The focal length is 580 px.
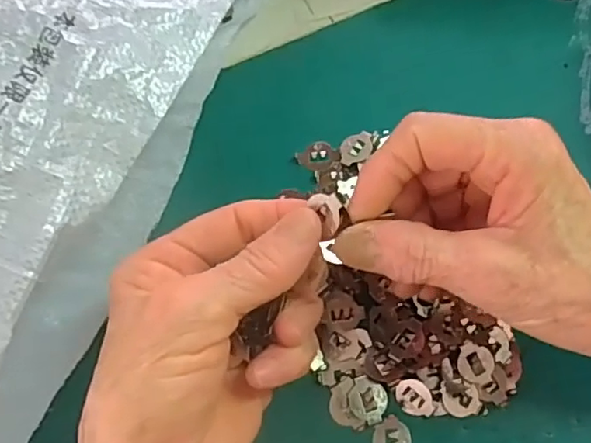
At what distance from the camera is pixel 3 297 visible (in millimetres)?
237

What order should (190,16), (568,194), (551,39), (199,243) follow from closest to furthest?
(568,194) → (199,243) → (190,16) → (551,39)

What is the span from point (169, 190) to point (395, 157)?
0.459 feet

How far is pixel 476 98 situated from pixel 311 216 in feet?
0.475

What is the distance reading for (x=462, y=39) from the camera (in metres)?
0.315

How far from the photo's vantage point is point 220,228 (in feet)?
0.764

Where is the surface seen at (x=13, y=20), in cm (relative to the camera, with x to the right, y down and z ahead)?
(-11.0, -8.1, 25.3)

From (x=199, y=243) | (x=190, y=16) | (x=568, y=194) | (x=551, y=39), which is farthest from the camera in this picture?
(x=551, y=39)

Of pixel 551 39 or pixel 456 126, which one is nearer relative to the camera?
pixel 456 126

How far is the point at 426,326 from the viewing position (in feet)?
0.851

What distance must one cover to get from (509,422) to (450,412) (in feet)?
0.086

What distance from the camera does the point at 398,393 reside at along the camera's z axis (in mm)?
256

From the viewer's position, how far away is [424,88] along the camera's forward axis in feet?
1.023

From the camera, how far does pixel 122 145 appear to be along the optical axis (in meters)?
0.261

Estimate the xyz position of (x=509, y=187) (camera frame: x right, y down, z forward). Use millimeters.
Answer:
(74, -12, 189)

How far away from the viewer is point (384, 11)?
1.068 feet

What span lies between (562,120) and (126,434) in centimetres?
24.8

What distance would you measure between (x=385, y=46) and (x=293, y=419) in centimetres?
20.1

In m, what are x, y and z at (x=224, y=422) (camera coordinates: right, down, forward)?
(-0.022, 0.069, 0.209)

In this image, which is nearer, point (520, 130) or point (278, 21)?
point (520, 130)

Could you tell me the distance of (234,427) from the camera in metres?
0.211

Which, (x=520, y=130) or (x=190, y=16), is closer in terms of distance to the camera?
(x=520, y=130)

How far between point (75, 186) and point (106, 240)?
5.5 cm
